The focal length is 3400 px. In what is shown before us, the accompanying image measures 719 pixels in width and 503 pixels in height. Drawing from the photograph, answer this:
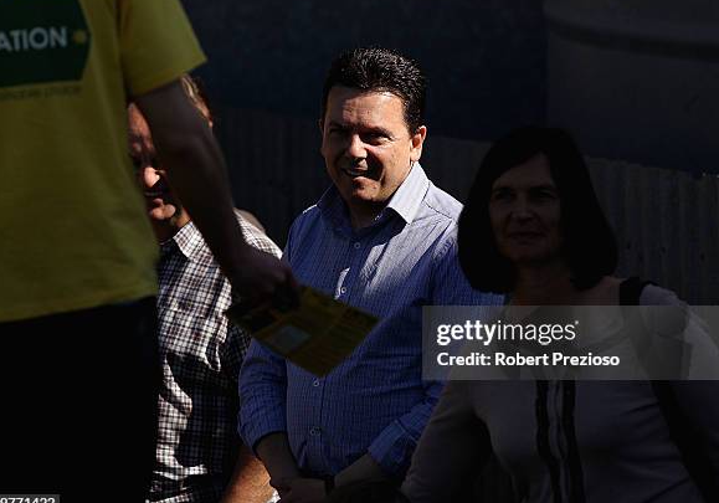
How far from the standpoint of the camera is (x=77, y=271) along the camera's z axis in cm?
559

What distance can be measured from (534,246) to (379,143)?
1562mm

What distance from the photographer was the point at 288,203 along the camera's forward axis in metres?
22.0

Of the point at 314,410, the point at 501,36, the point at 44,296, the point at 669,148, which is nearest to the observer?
the point at 44,296

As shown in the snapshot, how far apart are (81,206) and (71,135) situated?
0.39 ft

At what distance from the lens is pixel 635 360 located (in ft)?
23.9

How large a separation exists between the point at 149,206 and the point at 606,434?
2868 mm

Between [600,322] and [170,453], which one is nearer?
[600,322]

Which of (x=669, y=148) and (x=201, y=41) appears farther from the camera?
(x=201, y=41)

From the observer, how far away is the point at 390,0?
85.1ft

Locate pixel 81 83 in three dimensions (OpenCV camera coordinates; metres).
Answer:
(-0.46, -0.28, 5.59)

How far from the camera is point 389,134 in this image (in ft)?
30.7

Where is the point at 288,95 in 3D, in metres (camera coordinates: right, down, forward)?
(-0.56, -1.25, 27.11)

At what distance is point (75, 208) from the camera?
18.3 feet

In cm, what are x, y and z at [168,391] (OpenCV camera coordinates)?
(-53, 39, 934)

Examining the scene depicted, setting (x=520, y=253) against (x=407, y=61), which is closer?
(x=520, y=253)

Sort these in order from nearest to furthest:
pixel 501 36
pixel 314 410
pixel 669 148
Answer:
pixel 314 410
pixel 669 148
pixel 501 36

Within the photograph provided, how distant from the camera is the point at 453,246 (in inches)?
349

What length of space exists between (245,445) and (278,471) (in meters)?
0.47

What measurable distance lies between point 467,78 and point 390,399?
17.0 metres

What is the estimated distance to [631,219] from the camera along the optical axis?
567 inches

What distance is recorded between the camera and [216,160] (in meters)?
5.81

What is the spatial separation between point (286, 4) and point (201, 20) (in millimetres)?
995
